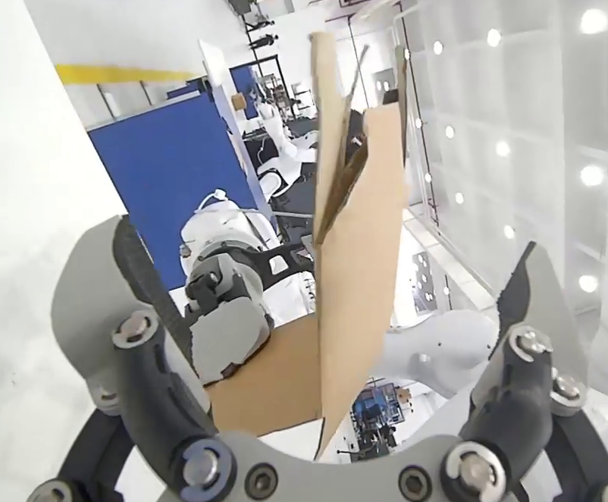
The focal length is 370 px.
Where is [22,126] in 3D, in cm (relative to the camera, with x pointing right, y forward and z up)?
(-36.5, 47.3, 16.1)

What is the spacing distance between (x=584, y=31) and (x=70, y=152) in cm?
578.7

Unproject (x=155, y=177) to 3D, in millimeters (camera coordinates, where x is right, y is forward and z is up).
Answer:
(-474, 1178, 233)

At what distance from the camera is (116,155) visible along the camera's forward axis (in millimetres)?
1168

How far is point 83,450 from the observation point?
8.2cm

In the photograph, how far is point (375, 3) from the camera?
6641 millimetres

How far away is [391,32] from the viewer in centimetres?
705.0

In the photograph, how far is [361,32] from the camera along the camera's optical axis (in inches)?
277.11

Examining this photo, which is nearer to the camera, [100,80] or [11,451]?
[11,451]

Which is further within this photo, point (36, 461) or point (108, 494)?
point (36, 461)

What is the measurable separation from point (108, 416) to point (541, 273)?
0.120m

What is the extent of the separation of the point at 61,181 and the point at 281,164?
76.39 inches

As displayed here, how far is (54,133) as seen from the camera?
536 millimetres

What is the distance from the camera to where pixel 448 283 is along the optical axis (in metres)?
7.613

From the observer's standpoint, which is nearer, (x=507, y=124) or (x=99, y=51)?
(x=99, y=51)

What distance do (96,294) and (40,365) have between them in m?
0.411

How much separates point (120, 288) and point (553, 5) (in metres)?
6.176

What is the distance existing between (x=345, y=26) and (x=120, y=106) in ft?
20.131

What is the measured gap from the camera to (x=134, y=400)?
0.076m

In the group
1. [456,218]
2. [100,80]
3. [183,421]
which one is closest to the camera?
[183,421]

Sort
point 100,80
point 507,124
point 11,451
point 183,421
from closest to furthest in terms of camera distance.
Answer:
point 183,421 → point 11,451 → point 100,80 → point 507,124

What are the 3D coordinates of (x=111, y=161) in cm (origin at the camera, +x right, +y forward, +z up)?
(-61.1, 117.6, 28.6)

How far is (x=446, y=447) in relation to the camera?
61 millimetres
